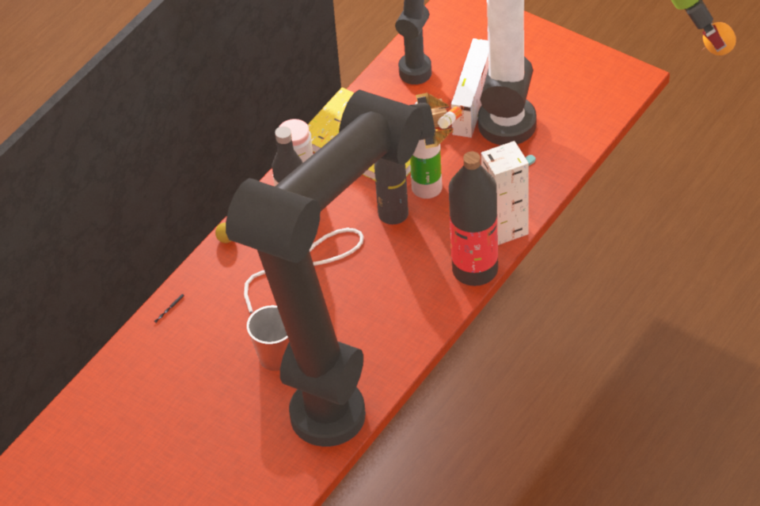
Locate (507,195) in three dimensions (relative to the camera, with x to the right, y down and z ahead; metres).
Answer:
(0.239, -0.107, 4.102)

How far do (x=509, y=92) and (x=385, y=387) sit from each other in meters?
0.661

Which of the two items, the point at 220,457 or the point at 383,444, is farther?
the point at 383,444

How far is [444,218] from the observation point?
424.9cm

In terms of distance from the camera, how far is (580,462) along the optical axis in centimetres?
467.9

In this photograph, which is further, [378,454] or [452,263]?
[378,454]

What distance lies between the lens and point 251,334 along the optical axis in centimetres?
399.0

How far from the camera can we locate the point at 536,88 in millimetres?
4461

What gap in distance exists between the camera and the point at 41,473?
153.99 inches

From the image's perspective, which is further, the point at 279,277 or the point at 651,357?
the point at 651,357

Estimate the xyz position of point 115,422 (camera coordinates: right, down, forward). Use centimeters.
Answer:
(-47.9, 30.8, 397.5)

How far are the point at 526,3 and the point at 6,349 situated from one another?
1813 mm

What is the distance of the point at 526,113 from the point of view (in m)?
4.370

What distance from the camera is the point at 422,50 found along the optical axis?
14.570 ft

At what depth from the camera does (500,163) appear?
4.060m

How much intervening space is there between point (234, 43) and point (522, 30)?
0.791 metres

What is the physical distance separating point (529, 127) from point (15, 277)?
106.6 cm

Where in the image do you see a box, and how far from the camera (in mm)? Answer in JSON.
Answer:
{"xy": [471, 88], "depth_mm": 4347}
